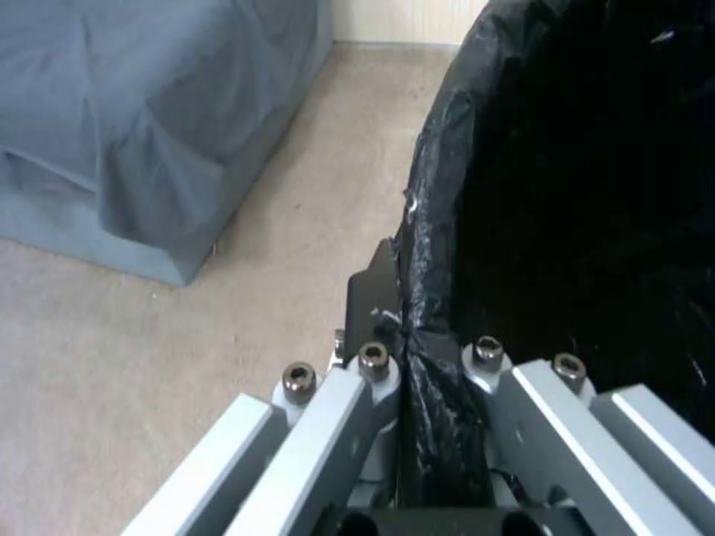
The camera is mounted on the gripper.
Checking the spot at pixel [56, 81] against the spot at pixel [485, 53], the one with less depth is the spot at pixel [485, 53].
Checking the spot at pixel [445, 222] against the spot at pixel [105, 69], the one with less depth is the spot at pixel [445, 222].
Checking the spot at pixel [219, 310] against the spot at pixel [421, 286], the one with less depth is the spot at pixel [421, 286].
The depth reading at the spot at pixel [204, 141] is 0.575 meters.
